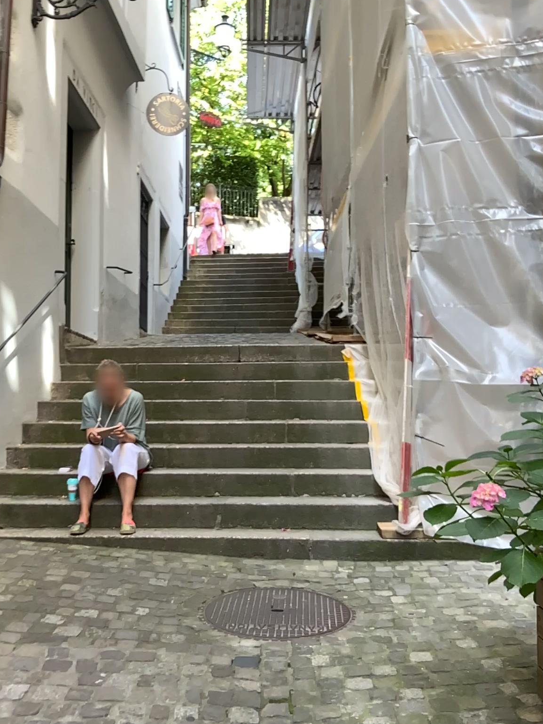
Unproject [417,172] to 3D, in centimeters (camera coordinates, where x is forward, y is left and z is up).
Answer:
(474, -91, 118)

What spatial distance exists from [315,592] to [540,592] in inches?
63.6

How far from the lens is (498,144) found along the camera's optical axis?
462cm

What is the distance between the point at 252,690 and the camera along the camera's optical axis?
8.64ft

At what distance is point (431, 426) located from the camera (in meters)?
4.53

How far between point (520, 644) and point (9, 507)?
333 cm

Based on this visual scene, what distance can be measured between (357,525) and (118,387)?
177cm

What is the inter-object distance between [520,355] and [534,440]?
2.53 metres

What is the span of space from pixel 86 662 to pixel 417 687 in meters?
1.21

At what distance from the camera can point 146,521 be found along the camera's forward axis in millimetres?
4822

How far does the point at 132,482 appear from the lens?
4.79 m

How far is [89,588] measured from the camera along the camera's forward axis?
3.60 meters

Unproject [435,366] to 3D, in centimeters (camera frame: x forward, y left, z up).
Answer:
(454, -98, -3)

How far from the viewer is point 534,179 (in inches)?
177

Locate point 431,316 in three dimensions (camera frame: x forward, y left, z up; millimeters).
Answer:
(4585, -966, 270)

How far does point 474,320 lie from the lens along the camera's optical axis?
452cm

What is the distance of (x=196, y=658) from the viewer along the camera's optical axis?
9.47ft
